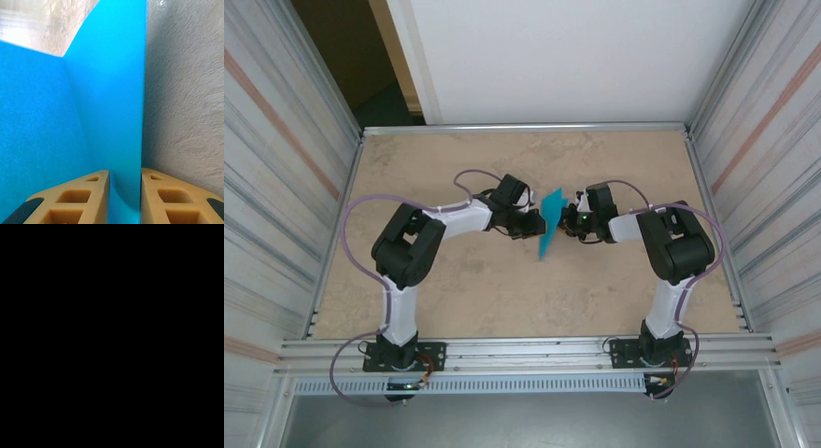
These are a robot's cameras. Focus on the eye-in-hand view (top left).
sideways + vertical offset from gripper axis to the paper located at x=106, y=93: 1.0 centimetres left, then 3.8 centimetres up
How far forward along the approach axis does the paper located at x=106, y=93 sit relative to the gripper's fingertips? 1.9 centimetres
